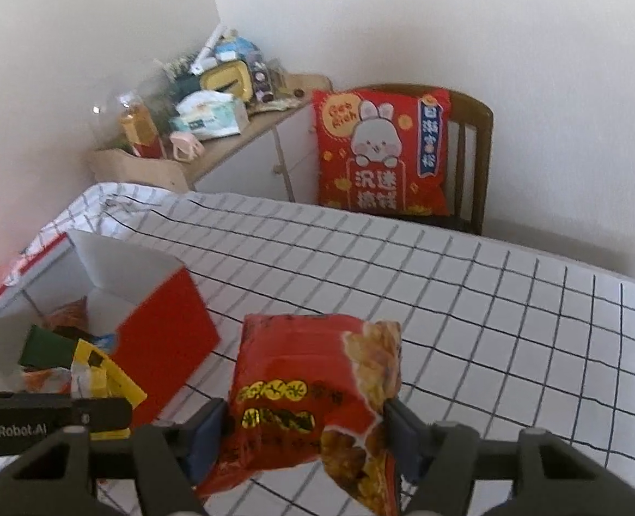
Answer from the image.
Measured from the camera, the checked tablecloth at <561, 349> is 337 mm away.
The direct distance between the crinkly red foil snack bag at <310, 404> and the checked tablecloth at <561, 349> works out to 330 mm.
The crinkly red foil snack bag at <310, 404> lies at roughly 115 mm from the camera.
